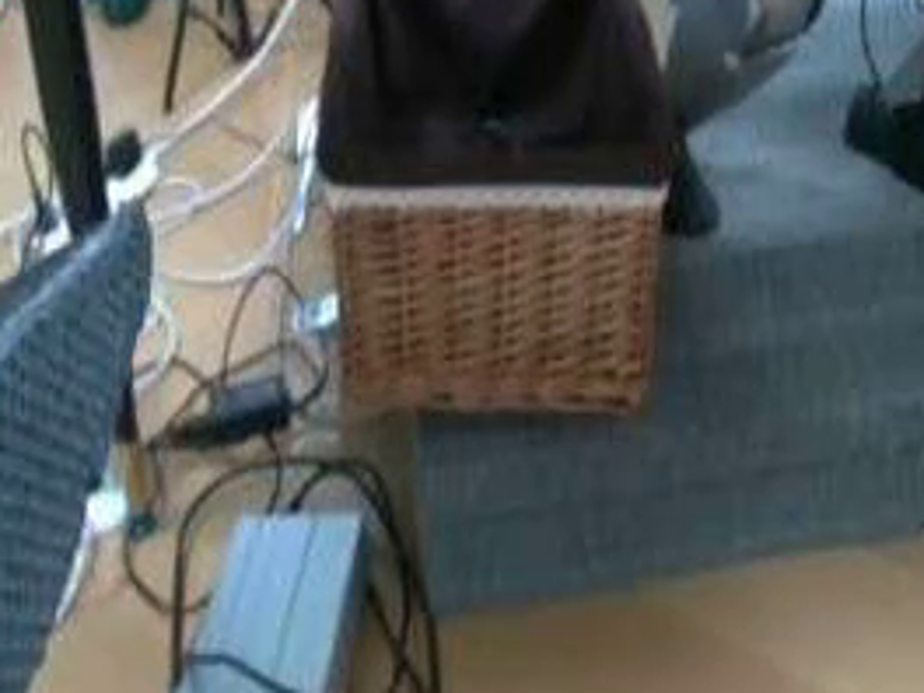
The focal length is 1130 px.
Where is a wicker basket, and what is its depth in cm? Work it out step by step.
Position in the image: (498, 225)
Opposite edges: (341, 299), (656, 299)
Size in the image = 656 − 341 = 315 px
Actual size ≈ 29.1 cm
Distance from the camera = focal length × actual size / size in the image = 1130 × 29.1 / 315 = 104.4 cm
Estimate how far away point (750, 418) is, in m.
1.07
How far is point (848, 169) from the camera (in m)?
1.38
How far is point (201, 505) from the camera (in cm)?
123.3
